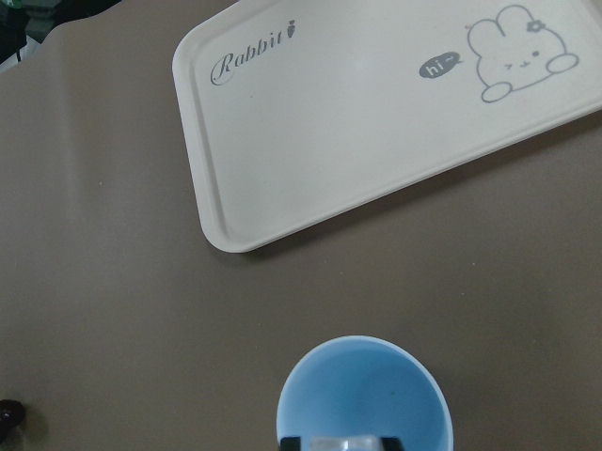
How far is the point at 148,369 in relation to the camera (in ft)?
1.077

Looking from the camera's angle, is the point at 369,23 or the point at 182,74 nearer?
the point at 369,23

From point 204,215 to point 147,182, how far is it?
0.256 feet

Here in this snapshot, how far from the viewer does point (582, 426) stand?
0.724 feet

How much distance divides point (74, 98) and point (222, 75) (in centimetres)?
17.9

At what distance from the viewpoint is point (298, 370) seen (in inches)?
7.88

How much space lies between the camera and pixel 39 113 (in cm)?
46.2

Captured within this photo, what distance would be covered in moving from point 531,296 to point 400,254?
78 millimetres

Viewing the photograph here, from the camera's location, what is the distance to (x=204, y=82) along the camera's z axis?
1.254 ft

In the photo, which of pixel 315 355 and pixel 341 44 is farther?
pixel 341 44

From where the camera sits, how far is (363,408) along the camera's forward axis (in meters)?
0.253

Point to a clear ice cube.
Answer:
(340,442)

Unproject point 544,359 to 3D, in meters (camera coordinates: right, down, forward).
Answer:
(0.131, 0.073, 0.235)

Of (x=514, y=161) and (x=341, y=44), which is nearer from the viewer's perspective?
(x=514, y=161)

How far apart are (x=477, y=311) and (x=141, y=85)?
35.2cm

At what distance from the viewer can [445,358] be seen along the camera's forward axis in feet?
0.832

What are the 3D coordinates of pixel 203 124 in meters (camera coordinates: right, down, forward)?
(-0.084, -0.085, 0.369)

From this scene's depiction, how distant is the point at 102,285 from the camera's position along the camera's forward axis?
36.7 centimetres
